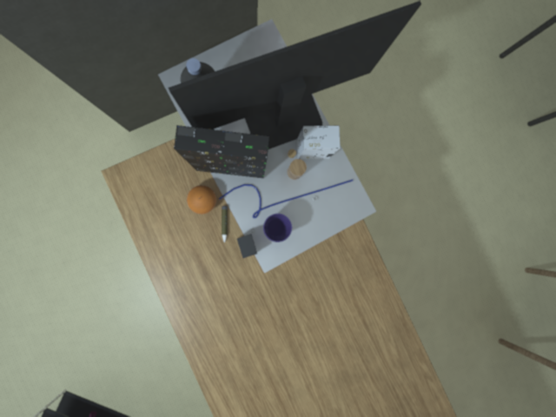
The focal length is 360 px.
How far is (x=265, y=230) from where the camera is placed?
1020 mm

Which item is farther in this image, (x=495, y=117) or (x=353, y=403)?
(x=495, y=117)

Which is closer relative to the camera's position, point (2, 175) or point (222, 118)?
point (222, 118)

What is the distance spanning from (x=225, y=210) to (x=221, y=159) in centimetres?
25.6

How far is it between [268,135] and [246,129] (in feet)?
0.23

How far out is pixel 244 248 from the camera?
102.2 centimetres

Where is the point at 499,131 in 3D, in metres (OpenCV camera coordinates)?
(1.131, -0.393, 1.857)

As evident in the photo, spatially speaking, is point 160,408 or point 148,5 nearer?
point 148,5

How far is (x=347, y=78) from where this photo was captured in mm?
987

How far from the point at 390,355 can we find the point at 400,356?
0.03 meters

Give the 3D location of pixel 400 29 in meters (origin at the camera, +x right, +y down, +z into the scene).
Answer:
(0.265, -0.387, 0.788)

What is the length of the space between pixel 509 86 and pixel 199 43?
1589 mm

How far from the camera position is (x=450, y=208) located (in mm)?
1820

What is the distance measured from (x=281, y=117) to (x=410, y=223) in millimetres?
1069

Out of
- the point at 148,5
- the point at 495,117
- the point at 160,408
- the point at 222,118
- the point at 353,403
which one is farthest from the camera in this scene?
the point at 495,117

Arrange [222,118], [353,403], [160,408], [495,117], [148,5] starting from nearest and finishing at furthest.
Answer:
[222,118]
[148,5]
[353,403]
[160,408]
[495,117]

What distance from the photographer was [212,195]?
1.03m

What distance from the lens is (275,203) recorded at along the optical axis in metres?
1.09

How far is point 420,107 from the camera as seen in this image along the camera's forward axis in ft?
6.03

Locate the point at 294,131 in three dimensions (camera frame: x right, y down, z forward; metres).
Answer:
(0.049, -0.234, 1.103)

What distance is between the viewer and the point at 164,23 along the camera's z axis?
3.564ft

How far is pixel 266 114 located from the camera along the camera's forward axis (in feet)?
3.61

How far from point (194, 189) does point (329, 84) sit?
471 mm
